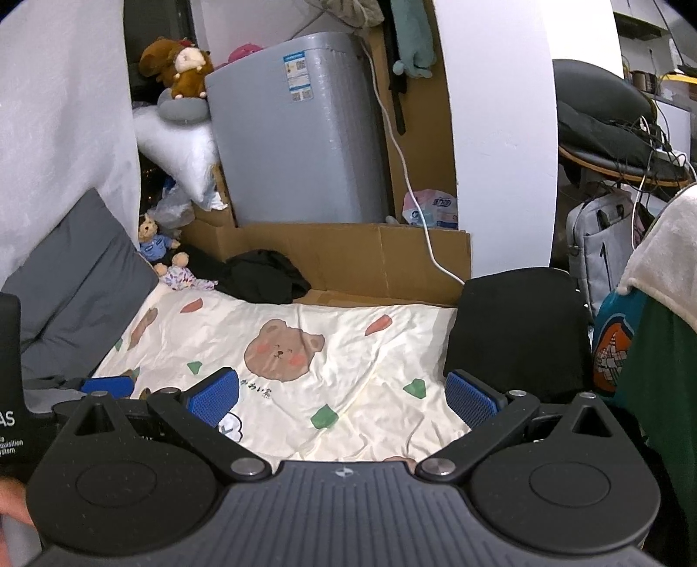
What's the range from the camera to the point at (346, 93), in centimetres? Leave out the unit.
81.3

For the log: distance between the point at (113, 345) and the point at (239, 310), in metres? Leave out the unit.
0.468

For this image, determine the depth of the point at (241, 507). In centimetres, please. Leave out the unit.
4.3

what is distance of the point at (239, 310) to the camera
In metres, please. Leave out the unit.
0.953

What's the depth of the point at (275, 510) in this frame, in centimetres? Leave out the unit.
4.4

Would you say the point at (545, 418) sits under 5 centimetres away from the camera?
Nope.

